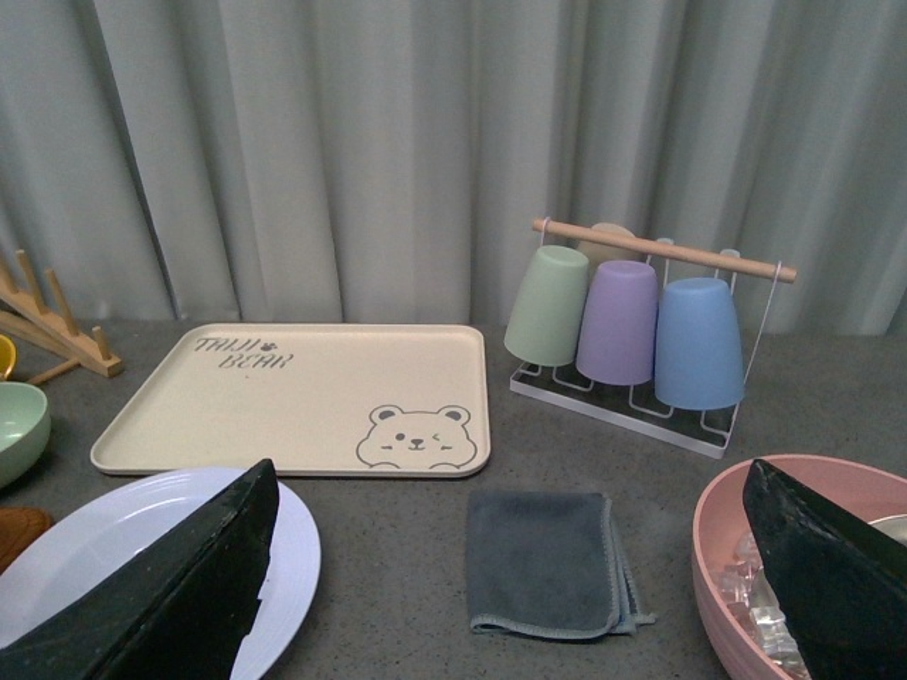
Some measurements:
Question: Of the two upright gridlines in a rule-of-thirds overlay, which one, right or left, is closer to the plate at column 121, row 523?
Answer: left

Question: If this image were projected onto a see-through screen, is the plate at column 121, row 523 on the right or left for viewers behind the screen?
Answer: right

